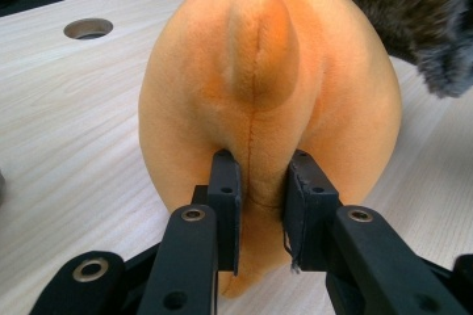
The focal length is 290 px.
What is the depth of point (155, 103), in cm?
9.5
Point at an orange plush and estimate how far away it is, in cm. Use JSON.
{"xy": [271, 82], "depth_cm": 7.4}
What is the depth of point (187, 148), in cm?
9.8
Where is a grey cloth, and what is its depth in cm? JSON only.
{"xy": [451, 36], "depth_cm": 13.3}
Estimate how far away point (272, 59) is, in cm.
7.1
